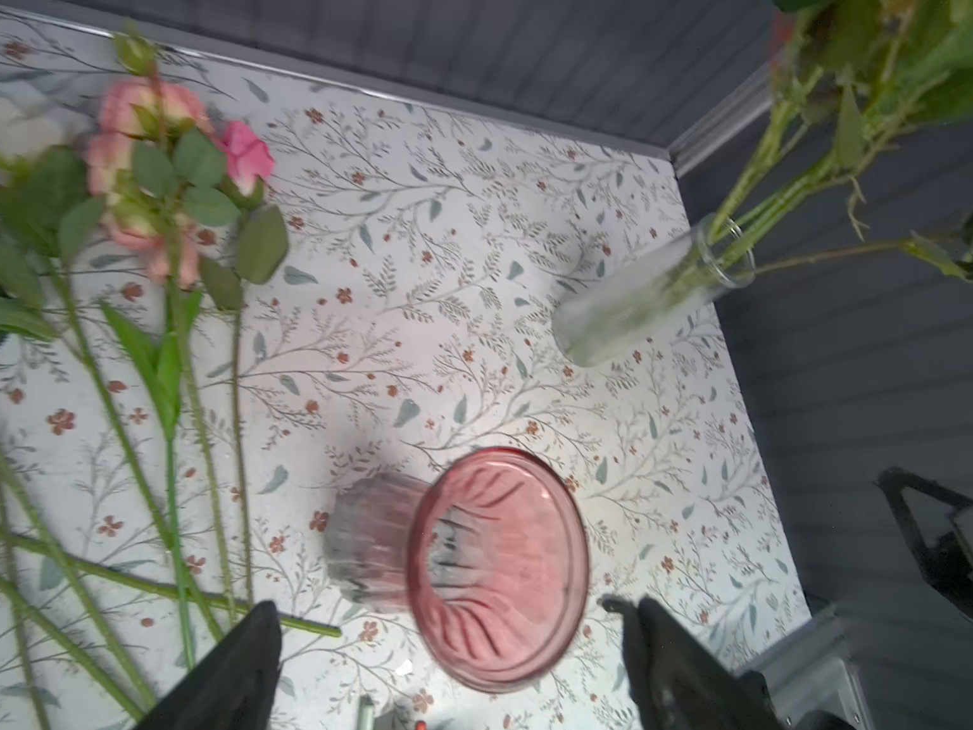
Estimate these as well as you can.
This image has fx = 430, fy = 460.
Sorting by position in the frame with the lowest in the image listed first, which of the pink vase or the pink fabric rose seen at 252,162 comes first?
the pink vase

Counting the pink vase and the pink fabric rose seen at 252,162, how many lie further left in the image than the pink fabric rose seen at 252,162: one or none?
none

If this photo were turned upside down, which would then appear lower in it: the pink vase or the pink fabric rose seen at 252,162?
the pink fabric rose

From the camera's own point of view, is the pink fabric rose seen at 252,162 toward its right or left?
left

